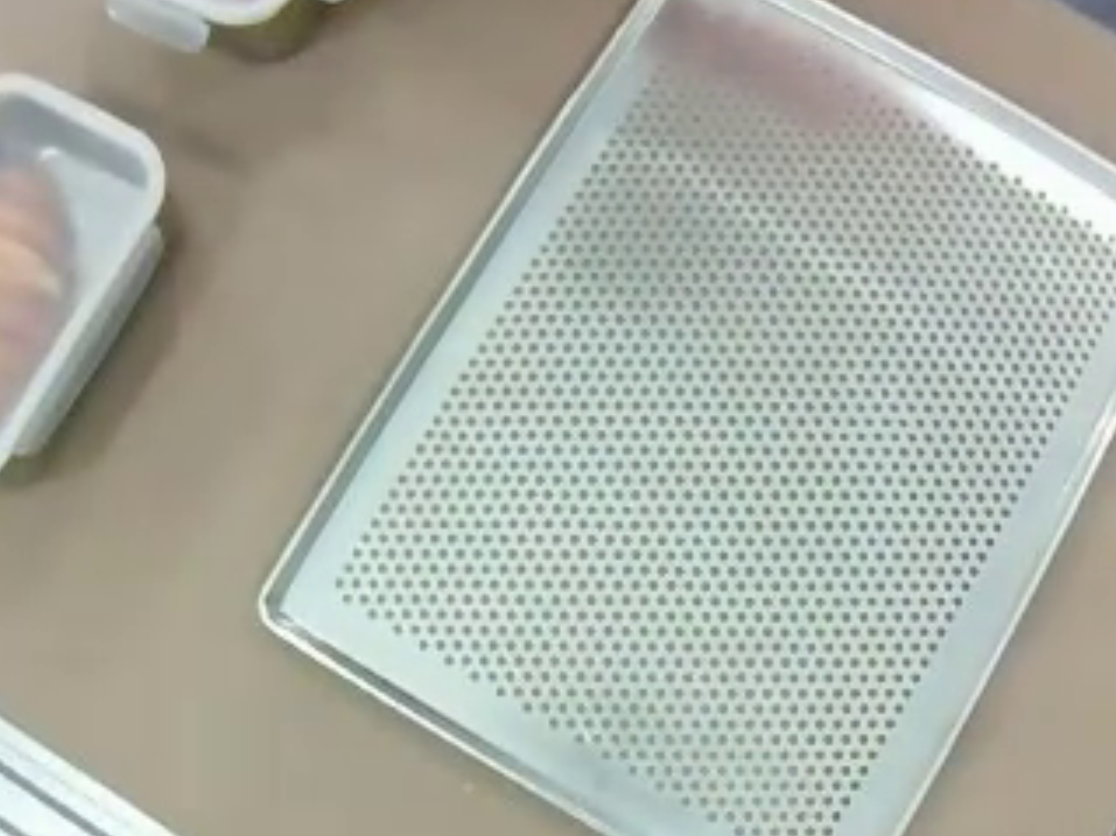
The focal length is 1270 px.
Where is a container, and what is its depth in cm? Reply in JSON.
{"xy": [12, 124], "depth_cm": 57.8}
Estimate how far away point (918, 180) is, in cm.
59.2
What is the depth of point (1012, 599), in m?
0.564
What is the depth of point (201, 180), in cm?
60.9
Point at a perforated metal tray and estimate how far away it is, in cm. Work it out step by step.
Position in the image: (687, 526)
Edges: (465, 262), (1024, 600)
Span in pixels = sqrt((1024 - 465)^2 + (600 - 262)^2) = 653 px
Real span: about 31.0 cm
Distance = focal length * real span / span in pixels = 1270 * 31.0 / 653 = 60.3 cm
